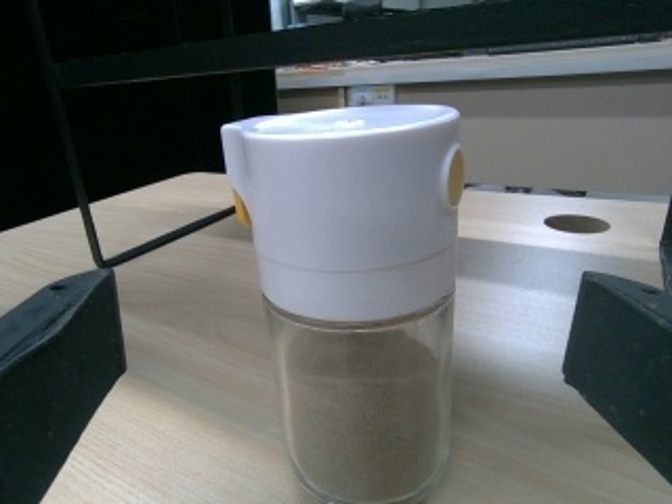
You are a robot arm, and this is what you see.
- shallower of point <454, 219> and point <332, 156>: point <332, 156>
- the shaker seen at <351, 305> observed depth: 124 millimetres
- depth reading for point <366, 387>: 136 millimetres
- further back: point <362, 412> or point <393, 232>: point <362, 412>
